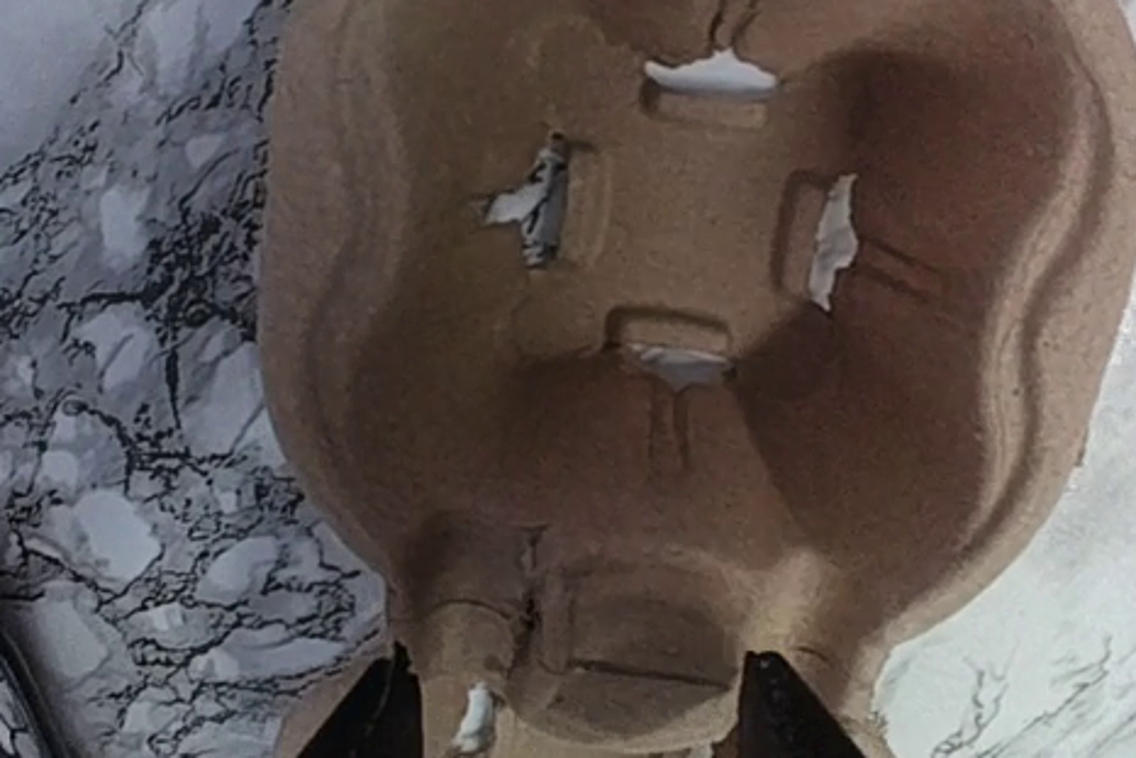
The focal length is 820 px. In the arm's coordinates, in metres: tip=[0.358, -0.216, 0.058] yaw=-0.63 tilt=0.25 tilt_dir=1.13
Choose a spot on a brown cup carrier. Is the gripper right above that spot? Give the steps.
Brown cup carrier: pixel (883, 237)
Going straight down, the gripper lands at: (581, 662)
Gap right in the picture ≈ 0.044 m
Gap up in the picture ≈ 0.052 m
Picture right, in the arm's axes = (cos(yaw), sin(yaw)) = (cos(-0.63), sin(-0.63)) = (0.808, -0.589)
Picture up, in the arm's axes = (-sin(yaw), cos(yaw)) = (0.589, 0.808)
Move = gap right * picture right + gap up * picture up = 0.044 * (0.808, -0.589) + 0.052 * (0.589, 0.808) = (0.066, 0.016) m
Goal = tip + move = (0.358, -0.216) + (0.066, 0.016) = (0.424, -0.200) m
Length of the move = sqrt(0.066^2 + 0.016^2) = 0.068 m
Lined up (within 0.02 m)? 0.068 >= 0.02, so no
